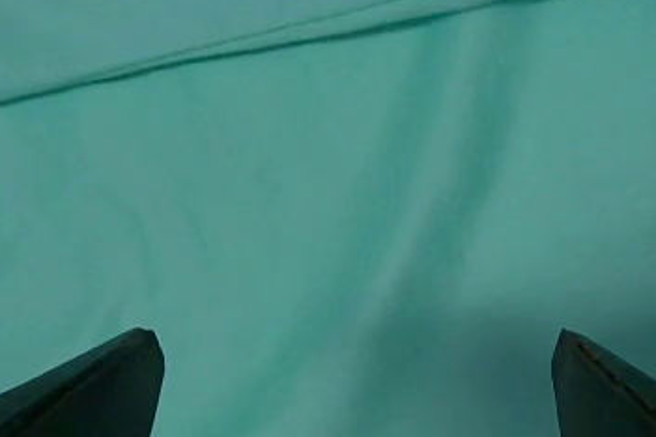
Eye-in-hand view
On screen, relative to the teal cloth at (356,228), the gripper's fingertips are lower.
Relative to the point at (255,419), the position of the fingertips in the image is higher.
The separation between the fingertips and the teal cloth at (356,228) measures 10.5 cm.
